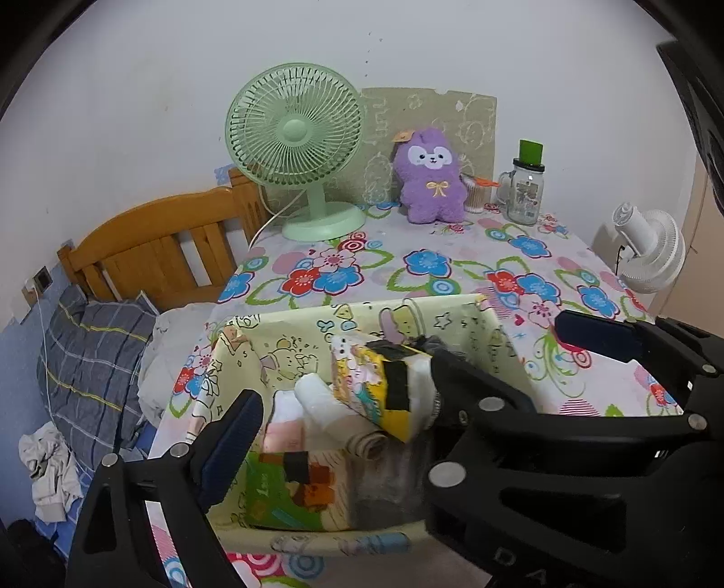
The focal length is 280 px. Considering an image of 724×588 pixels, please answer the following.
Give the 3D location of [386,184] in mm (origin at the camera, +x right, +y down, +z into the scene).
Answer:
(51, -315, 613)

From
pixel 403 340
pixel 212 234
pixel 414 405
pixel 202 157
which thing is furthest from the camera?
pixel 212 234

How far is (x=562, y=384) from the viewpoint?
0.233m

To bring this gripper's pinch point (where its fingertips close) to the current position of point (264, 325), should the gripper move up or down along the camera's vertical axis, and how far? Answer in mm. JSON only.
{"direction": "up", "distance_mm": 28}

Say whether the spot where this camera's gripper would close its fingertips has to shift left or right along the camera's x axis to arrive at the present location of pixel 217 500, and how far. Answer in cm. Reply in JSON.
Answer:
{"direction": "left", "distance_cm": 4.7}

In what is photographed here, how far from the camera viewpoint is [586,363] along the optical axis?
24.5 centimetres

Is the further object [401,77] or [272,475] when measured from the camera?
[401,77]

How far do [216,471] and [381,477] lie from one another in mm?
109

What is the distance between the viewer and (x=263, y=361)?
0.720 ft

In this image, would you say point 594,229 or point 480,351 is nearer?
point 480,351

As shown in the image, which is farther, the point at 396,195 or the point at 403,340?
the point at 396,195

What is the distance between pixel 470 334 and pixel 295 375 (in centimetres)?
14.8

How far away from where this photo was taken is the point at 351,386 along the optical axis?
0.176 m

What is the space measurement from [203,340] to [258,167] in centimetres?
27.5

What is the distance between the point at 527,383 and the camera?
0.137 metres

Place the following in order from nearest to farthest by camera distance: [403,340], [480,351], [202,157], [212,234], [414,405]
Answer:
[414,405]
[480,351]
[403,340]
[202,157]
[212,234]

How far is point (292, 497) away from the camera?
142 mm

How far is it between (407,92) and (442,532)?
0.685 m

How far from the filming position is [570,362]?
0.251 metres

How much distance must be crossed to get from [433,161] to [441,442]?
1.673 ft

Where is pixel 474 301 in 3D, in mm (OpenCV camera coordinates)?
(81, -11, 195)

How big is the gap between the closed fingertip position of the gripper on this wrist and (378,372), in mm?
28

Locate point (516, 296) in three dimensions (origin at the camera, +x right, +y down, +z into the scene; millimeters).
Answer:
(207, -26, 341)

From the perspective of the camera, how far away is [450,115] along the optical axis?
492 mm

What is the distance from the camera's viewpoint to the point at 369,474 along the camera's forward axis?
0.491ft

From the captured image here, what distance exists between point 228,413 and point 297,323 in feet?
0.361

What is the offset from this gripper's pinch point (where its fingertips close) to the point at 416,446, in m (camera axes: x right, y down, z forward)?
(0.034, 0.050, 0.034)
